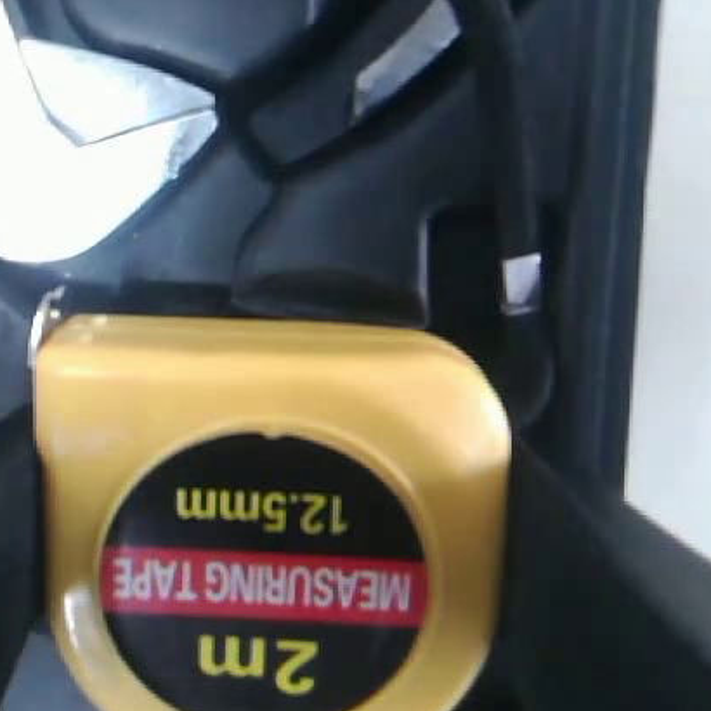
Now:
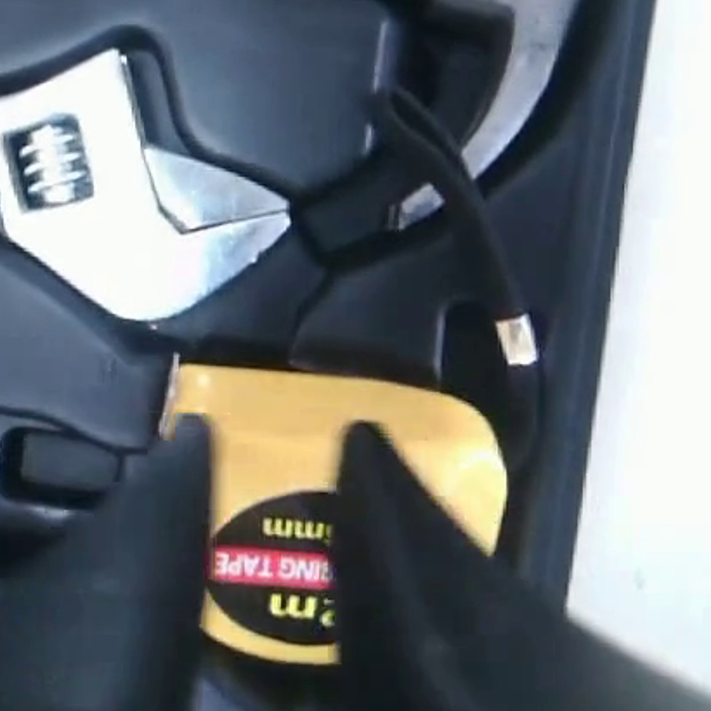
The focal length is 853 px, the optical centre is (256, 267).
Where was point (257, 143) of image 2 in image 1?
[168, 22]
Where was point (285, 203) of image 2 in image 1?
[208, 98]
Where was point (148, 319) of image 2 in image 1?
[50, 262]
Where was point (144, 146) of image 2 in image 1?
[20, 38]
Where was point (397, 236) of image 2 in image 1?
[359, 127]
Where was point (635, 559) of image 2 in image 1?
[702, 523]
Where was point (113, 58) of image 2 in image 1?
out of view
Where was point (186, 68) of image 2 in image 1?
out of view
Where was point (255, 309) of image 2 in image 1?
[190, 242]
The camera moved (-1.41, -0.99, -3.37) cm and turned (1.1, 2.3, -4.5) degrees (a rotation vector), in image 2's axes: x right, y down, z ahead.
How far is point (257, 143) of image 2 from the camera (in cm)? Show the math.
Match in image 1: (168, 22)
Lens distortion: small
With the camera's turn undone = (168, 22) rotated by (-1.1, -2.3, 4.5) degrees = (153, 31)
Parallax in y = 31 - 143 = -112 px
Pixels from centre = 31 - 267 = -236 px
Depth = (focal length · move down - pixels from centre · move ahead) / parallax = (853 · (-0.99) - (-236) · (-3.37)) / (-112) = (-844.47 - 795.32) / (-112) = -1639.79 / (-112) = 14.6 cm
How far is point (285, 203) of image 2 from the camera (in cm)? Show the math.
Match in image 1: (208, 98)
Lens distortion: small
With the camera's turn undone = (208, 98) rotated by (-1.1, -2.3, 4.5) degrees = (187, 110)
Parallax in x = 187 - 285 = -98 px
Pixels from centre = 187 - 256 = -69 px
Depth = (focal length · move right - pixels from centre · move ahead) / parallax = (853 · (-1.41) - (-69) · (-3.37)) / (-98) = (-1202.73 - 232.53) / (-98) = -1435.26 / (-98) = 14.6 cm
